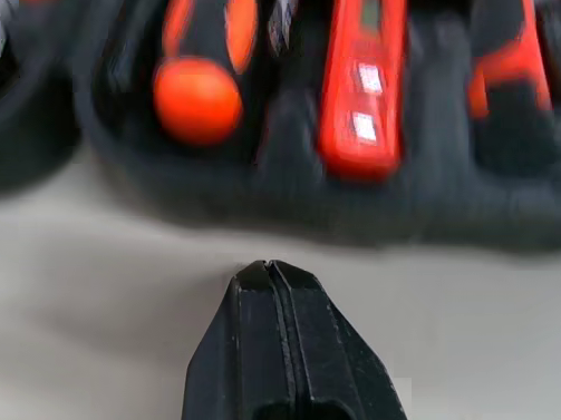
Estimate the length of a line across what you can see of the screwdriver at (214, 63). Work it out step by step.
Real size ≈ 2.0 cm
Opposite edges: (163, 54), (250, 70)
Apparent size = √((250 − 163)² + (70 − 54)²) = 88 px
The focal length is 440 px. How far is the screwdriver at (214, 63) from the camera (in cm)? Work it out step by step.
Depth = focal length × real size / apparent size = 440 × 2.0 / 88 = 10.0 cm
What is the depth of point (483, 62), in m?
0.098
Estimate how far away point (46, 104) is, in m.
0.106
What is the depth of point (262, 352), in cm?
6.4
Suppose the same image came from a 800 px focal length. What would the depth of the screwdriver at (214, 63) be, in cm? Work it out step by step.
Depth = focal length × real size / apparent size = 800 × 2.0 / 88 = 18.2 cm
